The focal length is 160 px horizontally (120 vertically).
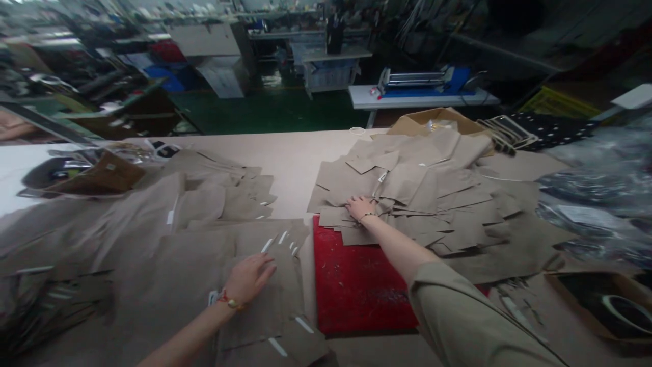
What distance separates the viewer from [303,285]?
0.469m

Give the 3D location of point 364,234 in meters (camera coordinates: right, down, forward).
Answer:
(0.152, 0.223, 0.535)

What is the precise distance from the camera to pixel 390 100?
1.380m

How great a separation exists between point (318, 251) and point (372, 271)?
0.566 feet

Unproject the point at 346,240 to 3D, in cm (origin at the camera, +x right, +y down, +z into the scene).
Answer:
(9.1, 24.8, 52.7)

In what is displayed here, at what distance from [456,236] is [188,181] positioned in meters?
0.988

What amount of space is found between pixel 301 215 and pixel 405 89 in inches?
64.82

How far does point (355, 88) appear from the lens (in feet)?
4.907

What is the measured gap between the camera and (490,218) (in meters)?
0.519

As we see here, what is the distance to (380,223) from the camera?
0.435 metres

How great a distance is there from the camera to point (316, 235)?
551 mm

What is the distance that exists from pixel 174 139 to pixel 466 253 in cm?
152.0

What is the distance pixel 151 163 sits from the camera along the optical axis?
2.669 ft

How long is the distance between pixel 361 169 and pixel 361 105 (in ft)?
3.427

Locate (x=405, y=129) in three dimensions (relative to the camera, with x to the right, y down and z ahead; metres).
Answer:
(0.445, -0.370, 0.831)

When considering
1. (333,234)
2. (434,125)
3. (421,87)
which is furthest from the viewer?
(421,87)

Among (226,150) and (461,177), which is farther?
(226,150)

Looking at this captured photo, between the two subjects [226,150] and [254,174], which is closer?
[254,174]

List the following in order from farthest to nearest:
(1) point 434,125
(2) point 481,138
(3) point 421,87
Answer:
(3) point 421,87
(1) point 434,125
(2) point 481,138

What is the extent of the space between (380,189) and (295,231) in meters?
0.376

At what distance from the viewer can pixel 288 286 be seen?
0.445 meters

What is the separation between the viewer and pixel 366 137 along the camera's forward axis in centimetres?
92.9

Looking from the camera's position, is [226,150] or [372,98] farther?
[372,98]
